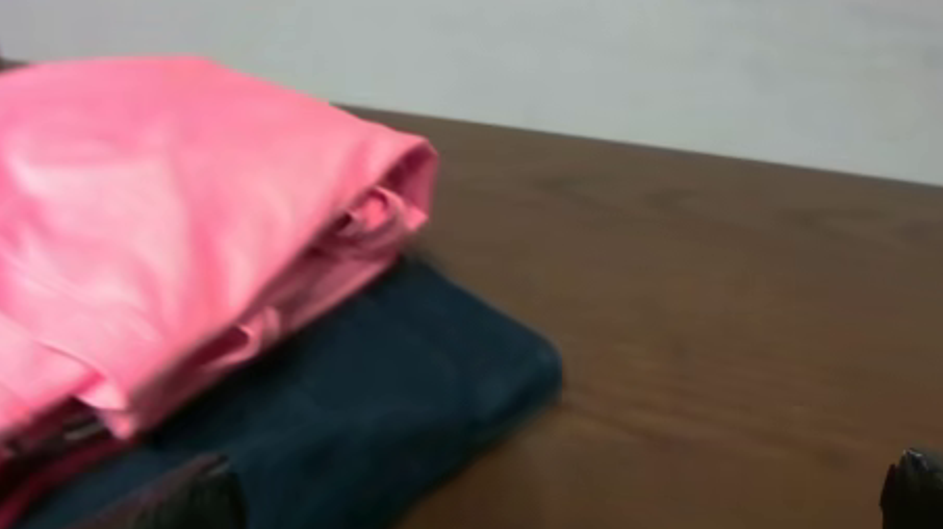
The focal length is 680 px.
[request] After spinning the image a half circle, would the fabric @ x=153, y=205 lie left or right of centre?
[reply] right
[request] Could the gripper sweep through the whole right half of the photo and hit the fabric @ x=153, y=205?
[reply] no
